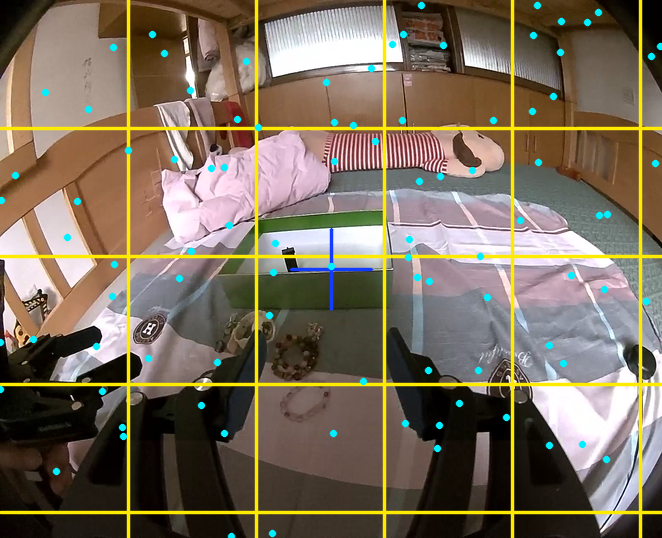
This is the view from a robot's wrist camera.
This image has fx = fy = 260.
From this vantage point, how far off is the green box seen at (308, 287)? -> I'd say 0.368 meters.
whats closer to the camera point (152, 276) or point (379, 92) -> The closer one is point (152, 276).
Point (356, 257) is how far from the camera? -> 0.496 meters from the camera.
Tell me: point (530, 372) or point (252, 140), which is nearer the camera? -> Point (530, 372) is closest.
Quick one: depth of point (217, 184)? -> The depth is 0.715 meters.
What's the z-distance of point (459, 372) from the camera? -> The depth is 0.264 meters.
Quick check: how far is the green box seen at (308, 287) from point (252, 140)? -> Roughly 1.174 meters.
